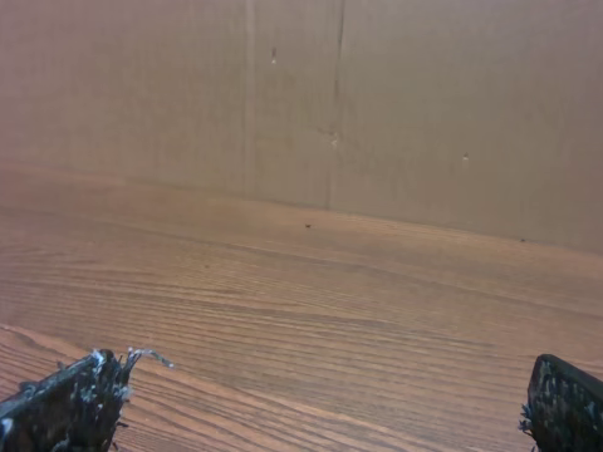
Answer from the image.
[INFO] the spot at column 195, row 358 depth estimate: 0.359 metres
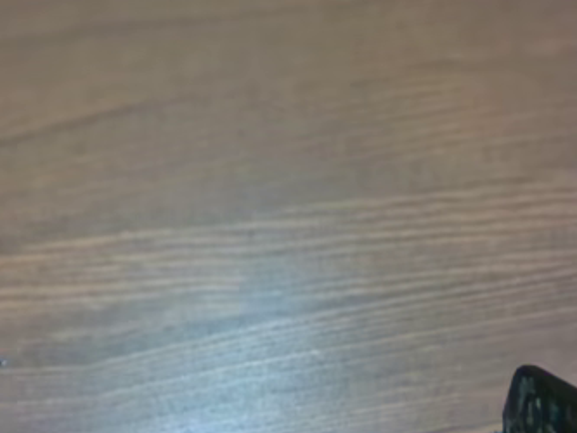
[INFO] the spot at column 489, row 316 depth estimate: 0.397 metres
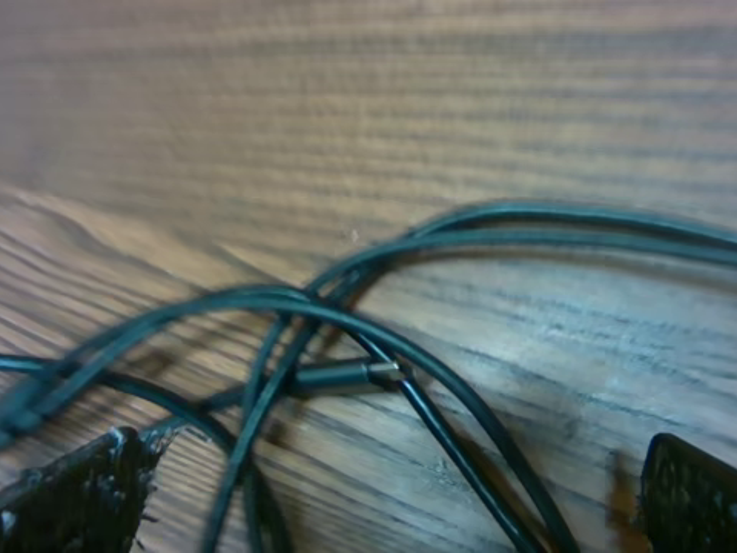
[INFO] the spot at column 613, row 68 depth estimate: 0.145 metres
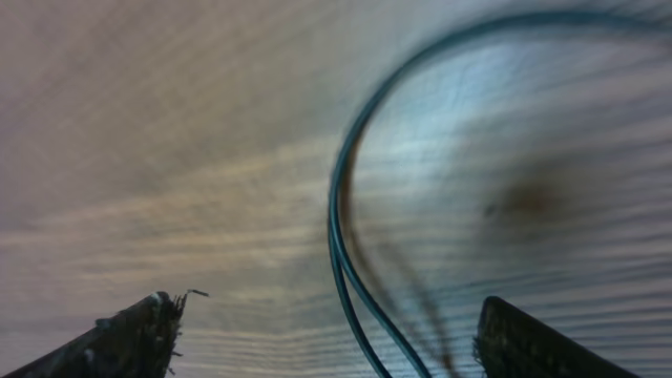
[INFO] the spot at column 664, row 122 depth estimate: 0.113 metres
